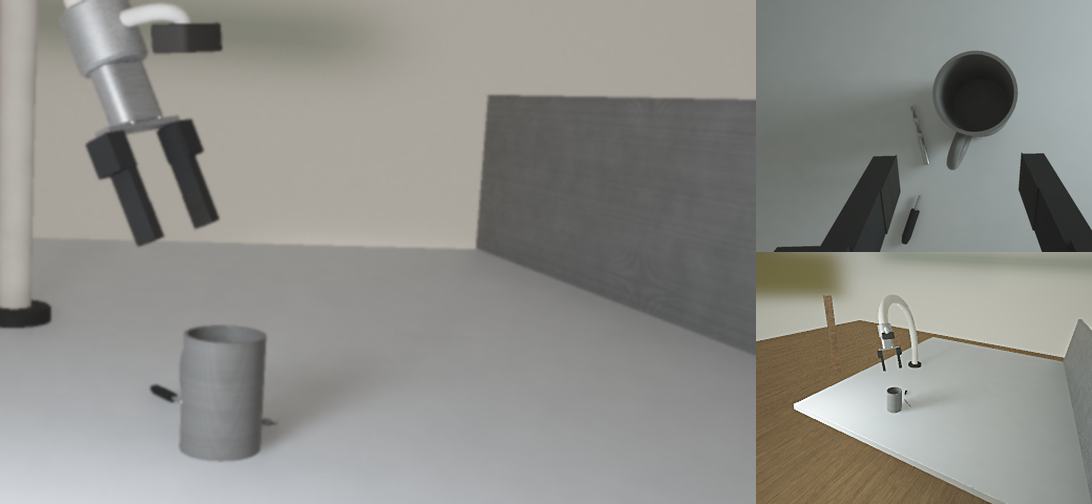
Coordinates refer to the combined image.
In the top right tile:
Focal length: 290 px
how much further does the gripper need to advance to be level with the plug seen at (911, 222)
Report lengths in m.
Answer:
About 0.131 m.
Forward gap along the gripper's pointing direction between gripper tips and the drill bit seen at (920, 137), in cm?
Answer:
Roughly 17.4 cm ahead of the tips.
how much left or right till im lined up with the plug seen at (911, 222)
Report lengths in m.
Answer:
Close to 0.055 m to the left.
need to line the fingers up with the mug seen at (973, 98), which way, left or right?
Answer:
Looks like right.
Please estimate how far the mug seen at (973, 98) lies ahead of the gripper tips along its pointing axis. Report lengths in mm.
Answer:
Still 185 mm.
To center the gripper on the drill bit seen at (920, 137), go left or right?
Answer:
I'd say left.
